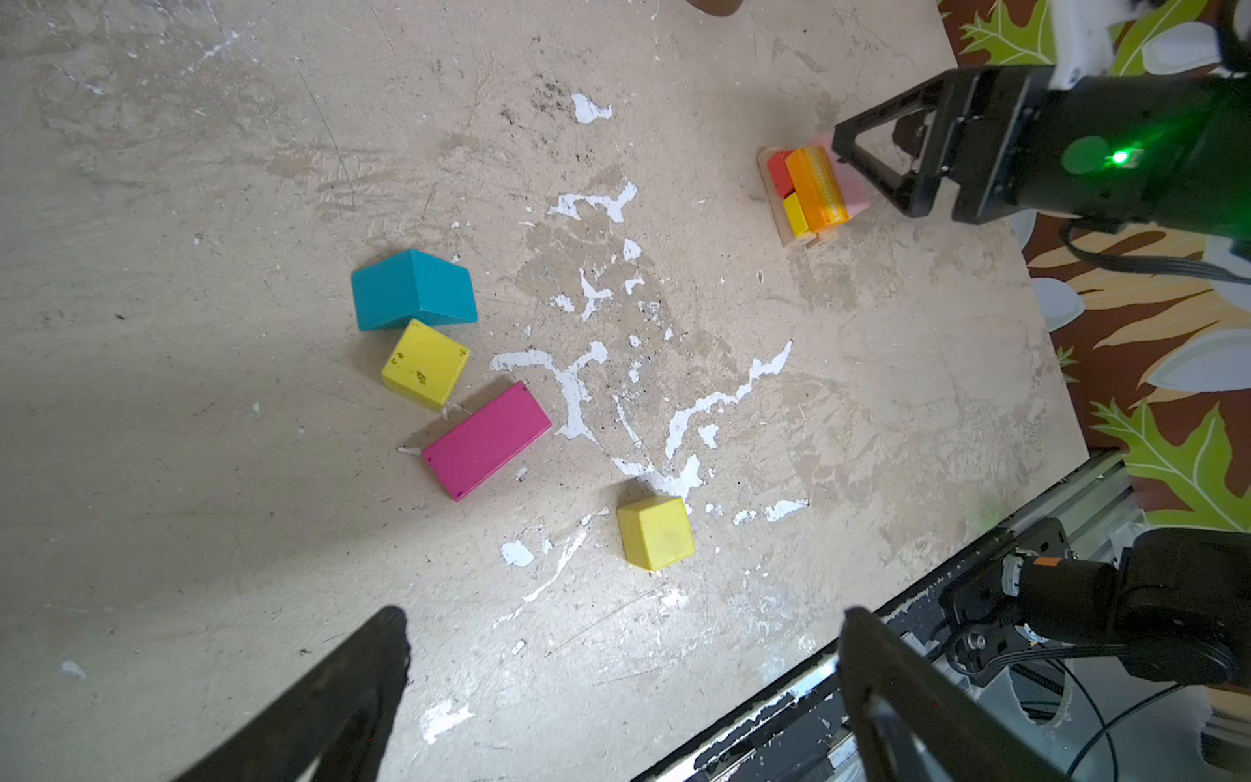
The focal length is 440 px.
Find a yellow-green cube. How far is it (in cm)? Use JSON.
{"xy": [425, 365], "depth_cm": 20.4}
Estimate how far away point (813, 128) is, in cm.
40.6
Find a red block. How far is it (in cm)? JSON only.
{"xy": [778, 173], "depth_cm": 34.2}
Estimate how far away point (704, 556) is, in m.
0.28
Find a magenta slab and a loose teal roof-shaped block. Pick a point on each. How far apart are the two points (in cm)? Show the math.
Magenta slab: pixel (487, 440), depth ≈ 22.3 cm
Loose teal roof-shaped block: pixel (413, 289), depth ≈ 21.0 cm
Gap across the image ≈ 7.6 cm
Depth gap = 22.3 - 21.0 = 1.3 cm
Straight-line distance = sqrt(gap across the image^2 + depth gap^2) = sqrt(7.6^2 + 1.3^2) = 7.7 cm
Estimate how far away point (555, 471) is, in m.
0.25
